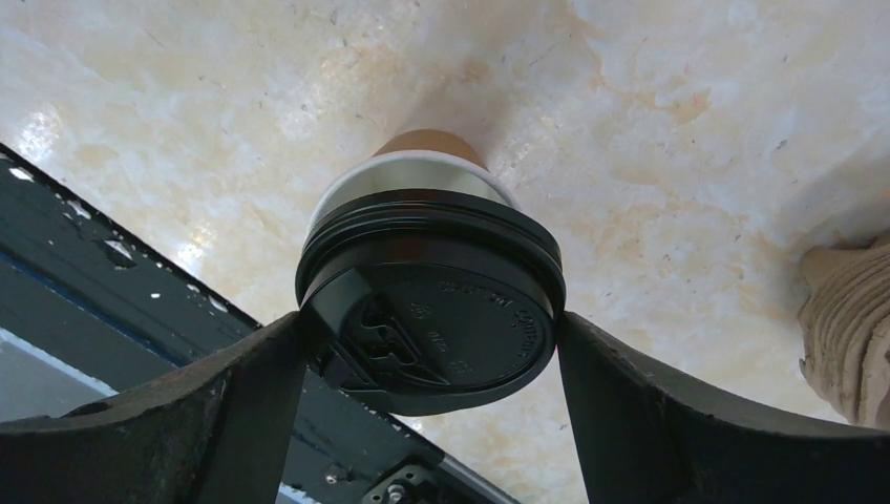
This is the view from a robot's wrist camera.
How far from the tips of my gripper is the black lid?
2.7 cm
